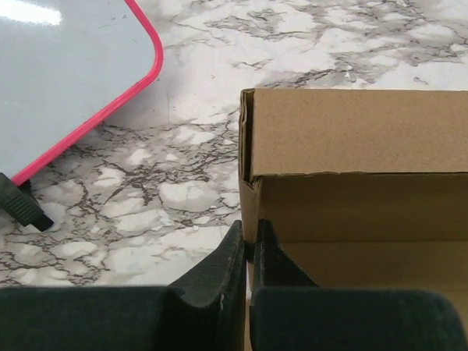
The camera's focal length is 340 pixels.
> Is the strip of image to the left of the cardboard located at <421, 189> narrower than the strip to its right?
no
> Going by the picture, should the cardboard located at <421, 189> be shifted left or right to make it more off-centre?
right
> If this photo were rotated 90 degrees clockwise, would the whiteboard located at <47, 56> end up nearer the bottom or top?
top
